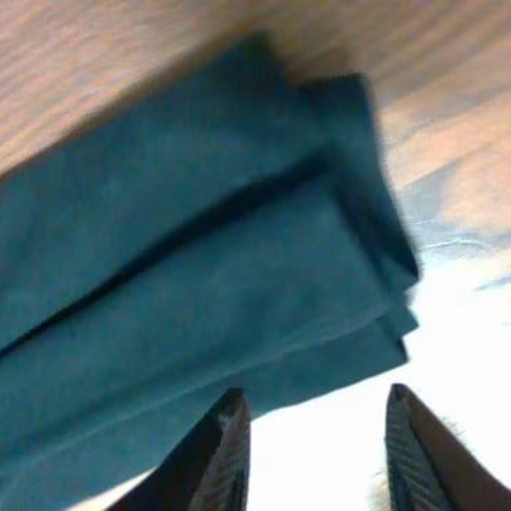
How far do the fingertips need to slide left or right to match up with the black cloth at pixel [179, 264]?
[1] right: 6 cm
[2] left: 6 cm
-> [2]
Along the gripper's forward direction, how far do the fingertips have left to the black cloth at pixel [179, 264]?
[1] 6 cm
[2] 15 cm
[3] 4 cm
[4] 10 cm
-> [4]
